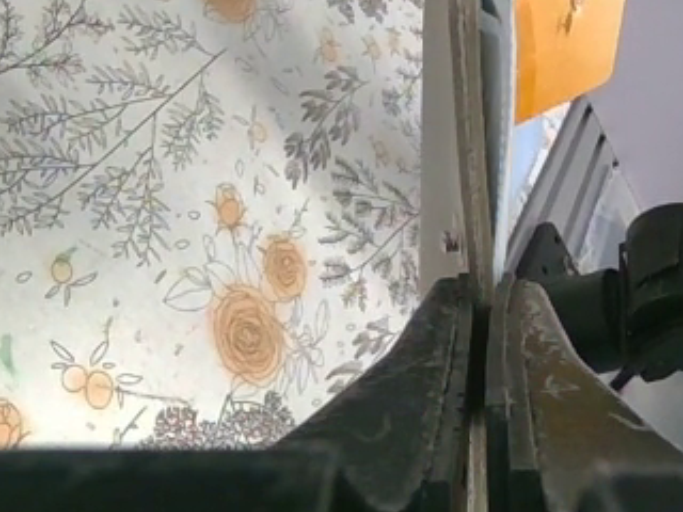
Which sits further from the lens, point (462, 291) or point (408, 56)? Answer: point (408, 56)
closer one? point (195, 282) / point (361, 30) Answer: point (195, 282)
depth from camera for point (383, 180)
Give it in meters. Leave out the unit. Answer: 0.508
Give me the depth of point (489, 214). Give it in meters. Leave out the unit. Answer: 0.130
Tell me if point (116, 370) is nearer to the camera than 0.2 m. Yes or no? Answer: No
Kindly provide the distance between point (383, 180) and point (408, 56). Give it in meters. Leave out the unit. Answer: 0.106
